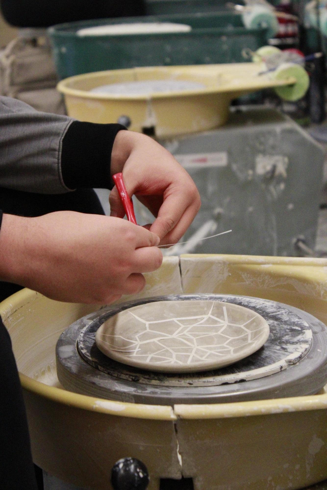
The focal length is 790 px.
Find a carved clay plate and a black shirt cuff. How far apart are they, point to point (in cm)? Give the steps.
Carved clay plate: at (182, 335), depth ≈ 100.8 cm
Black shirt cuff: at (88, 154), depth ≈ 110.3 cm
Difference across the image ≈ 27.4 cm
Depth difference = 110.3 - 100.8 = 9.5 cm
Distance = sqrt(difference across the image^2 + depth difference^2) = sqrt(27.4^2 + 9.5^2) = 29.0 cm
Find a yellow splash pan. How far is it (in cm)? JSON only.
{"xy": [167, 104], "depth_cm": 160.4}
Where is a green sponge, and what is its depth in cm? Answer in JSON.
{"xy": [293, 88], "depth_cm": 172.7}
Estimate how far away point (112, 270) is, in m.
0.90
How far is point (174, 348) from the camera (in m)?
0.98
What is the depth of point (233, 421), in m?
0.87
